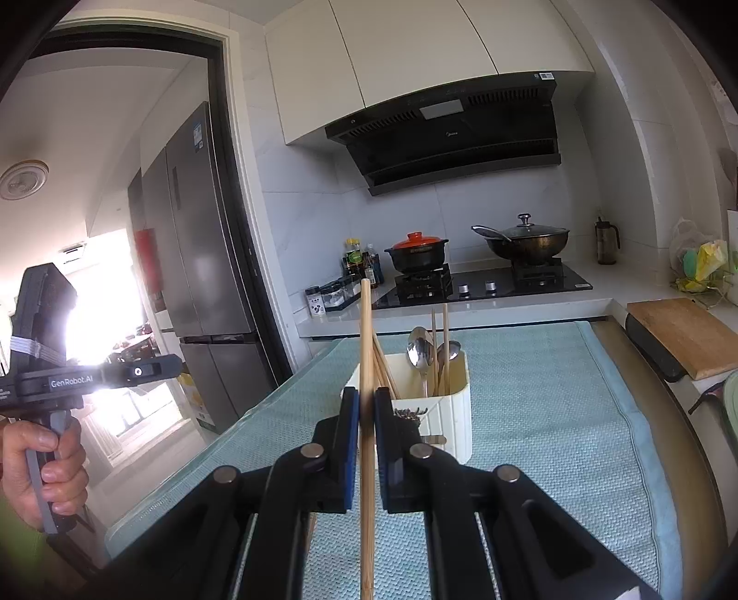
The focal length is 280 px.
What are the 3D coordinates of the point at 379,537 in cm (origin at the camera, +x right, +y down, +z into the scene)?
(1.7, 24.8, 25.1)

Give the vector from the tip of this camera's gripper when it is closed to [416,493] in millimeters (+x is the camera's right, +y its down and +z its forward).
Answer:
(13, 11, -64)

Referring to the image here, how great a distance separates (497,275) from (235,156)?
1066 millimetres

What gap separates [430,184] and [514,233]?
53.5 centimetres

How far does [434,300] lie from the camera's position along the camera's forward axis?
2.901 feet

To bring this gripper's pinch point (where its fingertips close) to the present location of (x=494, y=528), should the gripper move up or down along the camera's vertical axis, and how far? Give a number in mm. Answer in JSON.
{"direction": "down", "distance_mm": 18}

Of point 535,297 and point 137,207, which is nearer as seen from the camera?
point 535,297

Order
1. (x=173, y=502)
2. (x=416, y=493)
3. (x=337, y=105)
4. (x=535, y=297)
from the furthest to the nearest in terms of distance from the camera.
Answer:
(x=337, y=105) → (x=535, y=297) → (x=173, y=502) → (x=416, y=493)

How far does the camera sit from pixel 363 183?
1.302m

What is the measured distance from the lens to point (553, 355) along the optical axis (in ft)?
1.660

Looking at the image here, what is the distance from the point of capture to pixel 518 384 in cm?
46.0

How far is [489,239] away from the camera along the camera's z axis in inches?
34.85

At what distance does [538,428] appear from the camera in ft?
1.126

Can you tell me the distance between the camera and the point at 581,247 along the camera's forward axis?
3.124 ft

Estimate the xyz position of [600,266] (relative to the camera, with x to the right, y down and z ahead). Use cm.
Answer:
(93.2, -20.9, 81.5)

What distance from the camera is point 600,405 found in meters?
0.321

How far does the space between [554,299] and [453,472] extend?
2.479 feet

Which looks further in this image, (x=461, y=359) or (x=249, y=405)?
(x=249, y=405)

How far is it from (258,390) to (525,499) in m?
1.261

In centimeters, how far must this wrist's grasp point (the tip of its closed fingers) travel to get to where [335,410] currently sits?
43.9

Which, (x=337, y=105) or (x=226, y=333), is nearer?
(x=337, y=105)

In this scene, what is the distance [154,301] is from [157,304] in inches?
3.54

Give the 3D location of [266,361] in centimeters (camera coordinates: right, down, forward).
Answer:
(-38.9, 16.8, 107.4)

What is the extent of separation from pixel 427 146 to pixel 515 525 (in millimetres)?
1205

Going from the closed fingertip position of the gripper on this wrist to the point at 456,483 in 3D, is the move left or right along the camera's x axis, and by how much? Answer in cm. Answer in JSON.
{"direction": "right", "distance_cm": 2.3}

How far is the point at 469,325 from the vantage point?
2.423 ft

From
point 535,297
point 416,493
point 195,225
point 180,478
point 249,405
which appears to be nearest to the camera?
point 416,493
